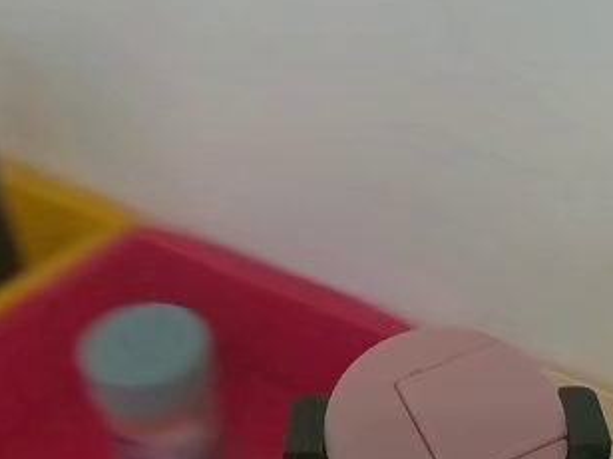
> What distance separates the spot at pixel (200, 12) from the camera?
A) 33.7 cm B) 21.8 cm
A)
> Is it more than 20 cm from the camera to the spot at pixel (428, 152)?
A) No B) Yes
B)
> Estimate how far from the lens the spot at pixel (410, 382) is.
A) 8.2 cm B) 5.8 cm C) 11.7 cm D) 16.6 cm
D)
> Relative to the spot at pixel (168, 374), how far back does the spot at pixel (166, 48) sit?
A) 0.6 cm B) 1.2 cm C) 2.5 cm D) 5.1 cm
D)
> Determine whether the spot at pixel (267, 80) is positioned at a distance of less than 60 cm from the camera.
A) Yes B) No
A)
> How far off is the spot at pixel (347, 332) from whoever took this picture?
A) 35.1 cm B) 16.6 cm
A)
